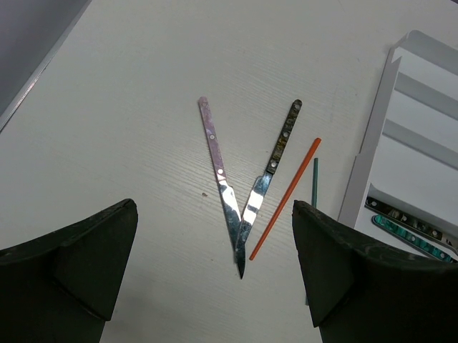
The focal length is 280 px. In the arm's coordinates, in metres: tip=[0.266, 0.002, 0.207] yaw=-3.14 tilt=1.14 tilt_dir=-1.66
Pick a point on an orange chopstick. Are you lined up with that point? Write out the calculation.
Orange chopstick: at (317, 141)
Spot straight below the gripper: (188, 226)
Error right in the image ≈ 0.172 m
Error up in the image ≈ 0.119 m
Image right, in the arm's axes = (cos(yaw), sin(yaw)) = (cos(-3.14), sin(-3.14)) = (-1.000, -0.002)
Image up, in the arm's axes = (-sin(yaw), cos(yaw)) = (0.002, -1.000)
Move = error right × image right + error up × image up = 0.172 × (-1.000, -0.002) + 0.119 × (0.002, -1.000) = (-0.172, -0.119) m
Target = tip + move = (0.266, 0.002) + (-0.172, -0.119) = (0.094, -0.117) m
Distance to move = √((-0.172)² + (-0.119)²) = 0.209 m
Lined up (within 0.02 m)? 0.209 ≥ 0.02, so no
